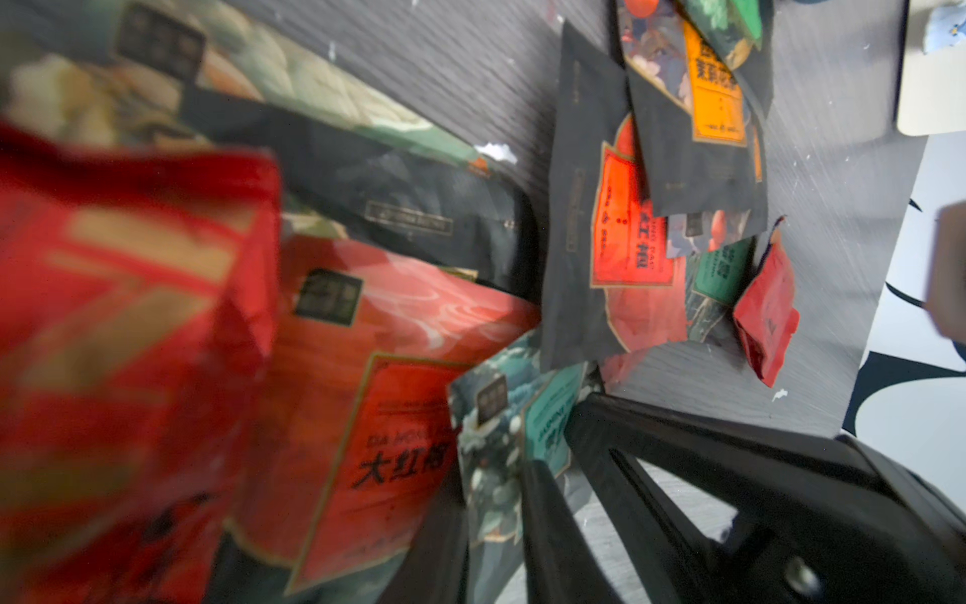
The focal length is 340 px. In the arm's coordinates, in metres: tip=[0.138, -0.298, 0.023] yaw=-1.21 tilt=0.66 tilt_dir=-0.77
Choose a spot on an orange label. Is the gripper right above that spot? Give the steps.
Orange label: pixel (629, 258)
Going straight down, the gripper lands at: (488, 484)
Error right in the image ~ 0.047 m
Error up in the image ~ 0.057 m
Image right, in the arm's axes = (cos(yaw), sin(yaw)) = (cos(-1.21), sin(-1.21)) = (0.353, -0.936)
Image up, in the arm's axes = (-sin(yaw), cos(yaw)) = (0.936, 0.353)
Move = error right * image right + error up * image up = 0.047 * (0.353, -0.936) + 0.057 * (0.936, 0.353) = (0.070, -0.024) m
Target = tip + move = (0.138, -0.298) + (0.070, -0.024) = (0.208, -0.322) m
Distance to move = sqrt(0.070**2 + (-0.024)**2) = 0.074 m
Lined up (within 0.02 m)? 0.074 >= 0.02, so no
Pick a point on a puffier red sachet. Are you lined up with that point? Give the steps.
Puffier red sachet: pixel (766, 317)
Going straight down, the gripper lands at: (488, 484)
Error right in the image ~ 0.182 m
Error up in the image ~ 0.018 m
Image right, in the arm's axes = (cos(yaw), sin(yaw)) = (cos(-1.21), sin(-1.21)) = (0.353, -0.936)
Image up, in the arm's axes = (-sin(yaw), cos(yaw)) = (0.936, 0.353)
Move = error right * image right + error up * image up = 0.182 * (0.353, -0.936) + 0.018 * (0.936, 0.353) = (0.081, -0.164) m
Target = tip + move = (0.138, -0.298) + (0.081, -0.164) = (0.219, -0.462) m
Distance to move = sqrt(0.081**2 + (-0.164)**2) = 0.183 m
Lined up (within 0.02 m)? 0.183 >= 0.02, so no
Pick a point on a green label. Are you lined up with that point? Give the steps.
Green label: pixel (719, 280)
Going straight down, the gripper lands at: (488, 484)
Error right in the image ~ 0.137 m
Error up in the image ~ 0.041 m
Image right, in the arm's axes = (cos(yaw), sin(yaw)) = (cos(-1.21), sin(-1.21)) = (0.353, -0.936)
Image up, in the arm's axes = (-sin(yaw), cos(yaw)) = (0.936, 0.353)
Move = error right * image right + error up * image up = 0.137 * (0.353, -0.936) + 0.041 * (0.936, 0.353) = (0.087, -0.114) m
Target = tip + move = (0.138, -0.298) + (0.087, -0.114) = (0.225, -0.412) m
Distance to move = sqrt(0.087**2 + (-0.114)**2) = 0.143 m
Lined up (within 0.02 m)? 0.143 >= 0.02, so no
